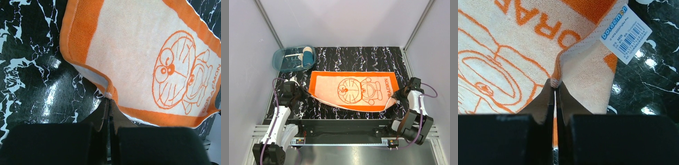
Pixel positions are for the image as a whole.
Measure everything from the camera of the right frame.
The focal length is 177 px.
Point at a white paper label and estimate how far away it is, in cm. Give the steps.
Location: (625, 39)
Opposite edges: (612, 52), (639, 17)
Span in pixels = √((639 - 612)² + (52 - 17)²) = 44 px
True span ≈ 3.8 cm
Distance from the camera = focal length · true span / span in pixels = 177 · 3.8 / 44 = 15.3 cm
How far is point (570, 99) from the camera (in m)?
0.096
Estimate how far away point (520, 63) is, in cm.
23.4
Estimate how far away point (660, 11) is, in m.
0.137
